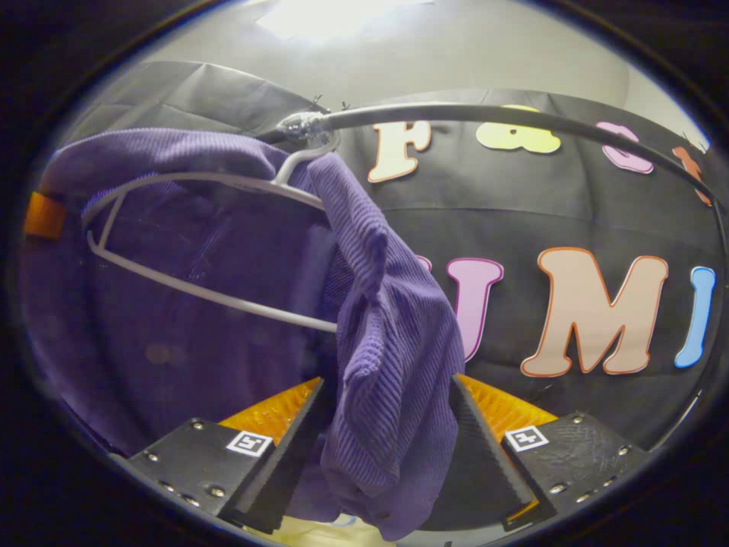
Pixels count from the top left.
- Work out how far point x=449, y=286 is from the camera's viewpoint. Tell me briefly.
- The depth is 0.526 meters.
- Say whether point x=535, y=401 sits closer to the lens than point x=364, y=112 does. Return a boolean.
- False
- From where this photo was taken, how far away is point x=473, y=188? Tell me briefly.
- Maybe 0.514 meters.
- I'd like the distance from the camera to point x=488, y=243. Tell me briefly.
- I'd estimate 0.480 meters.
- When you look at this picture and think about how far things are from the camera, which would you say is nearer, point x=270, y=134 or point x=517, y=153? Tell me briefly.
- point x=270, y=134
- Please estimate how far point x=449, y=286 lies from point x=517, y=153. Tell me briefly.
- approx 0.436 meters
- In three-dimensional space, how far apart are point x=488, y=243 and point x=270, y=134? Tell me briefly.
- Close to 0.477 meters.
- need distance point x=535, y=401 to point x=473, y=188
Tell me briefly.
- That's roughly 0.595 meters.
